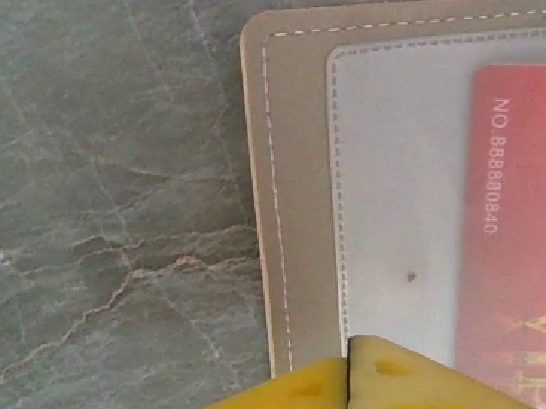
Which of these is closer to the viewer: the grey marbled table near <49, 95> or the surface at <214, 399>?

grey marbled table near <49, 95>

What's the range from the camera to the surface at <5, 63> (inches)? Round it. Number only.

4

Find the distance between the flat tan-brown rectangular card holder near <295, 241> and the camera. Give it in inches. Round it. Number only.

5

